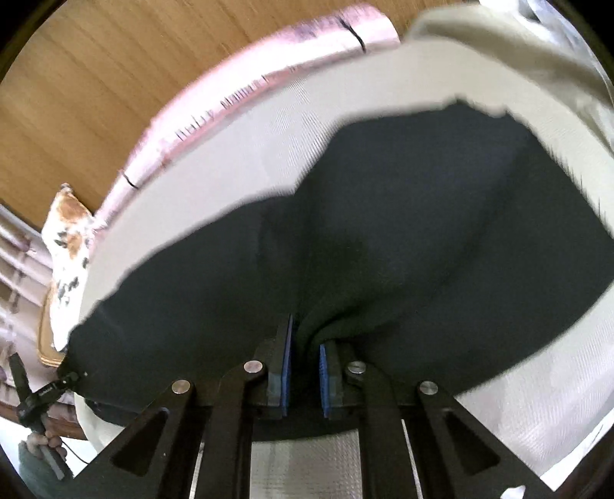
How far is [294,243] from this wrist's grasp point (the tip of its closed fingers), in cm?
6.4

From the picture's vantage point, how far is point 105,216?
0.49m

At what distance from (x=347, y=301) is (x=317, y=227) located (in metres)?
0.06

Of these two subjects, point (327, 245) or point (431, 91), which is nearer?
point (327, 245)

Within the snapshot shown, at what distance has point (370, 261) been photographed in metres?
0.13

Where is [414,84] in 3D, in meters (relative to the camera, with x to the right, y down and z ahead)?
(0.143, -0.230, 0.221)

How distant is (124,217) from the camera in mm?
482

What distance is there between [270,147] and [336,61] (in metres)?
0.25

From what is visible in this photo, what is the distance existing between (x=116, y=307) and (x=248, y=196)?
23.9 centimetres

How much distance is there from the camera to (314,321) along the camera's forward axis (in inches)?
4.87

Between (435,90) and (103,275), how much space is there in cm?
73.9

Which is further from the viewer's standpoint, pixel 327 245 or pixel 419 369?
pixel 327 245

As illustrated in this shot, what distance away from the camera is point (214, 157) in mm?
341

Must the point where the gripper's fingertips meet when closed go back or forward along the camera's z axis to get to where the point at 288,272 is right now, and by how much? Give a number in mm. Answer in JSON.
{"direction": "forward", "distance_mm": 36}

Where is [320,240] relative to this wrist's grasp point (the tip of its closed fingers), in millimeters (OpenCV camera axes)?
(9, -50, 25)

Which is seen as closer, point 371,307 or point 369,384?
point 369,384

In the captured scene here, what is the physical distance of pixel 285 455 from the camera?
122mm

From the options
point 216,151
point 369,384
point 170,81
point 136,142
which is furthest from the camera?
point 136,142

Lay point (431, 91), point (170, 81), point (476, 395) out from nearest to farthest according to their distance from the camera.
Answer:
point (476, 395) < point (431, 91) < point (170, 81)

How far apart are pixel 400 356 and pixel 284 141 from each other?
26.4 cm

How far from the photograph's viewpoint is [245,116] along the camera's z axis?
1.188ft

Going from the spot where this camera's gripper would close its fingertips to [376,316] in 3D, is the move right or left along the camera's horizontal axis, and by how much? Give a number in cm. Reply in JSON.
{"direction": "right", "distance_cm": 3.8}

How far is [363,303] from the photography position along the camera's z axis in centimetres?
12.6

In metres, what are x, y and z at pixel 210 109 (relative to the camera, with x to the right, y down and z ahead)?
(-0.178, -0.282, 0.352)

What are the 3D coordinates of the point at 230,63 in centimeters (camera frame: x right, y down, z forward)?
(-14.7, -38.5, 32.6)

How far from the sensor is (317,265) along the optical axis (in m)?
0.15

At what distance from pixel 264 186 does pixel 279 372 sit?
21.0 centimetres
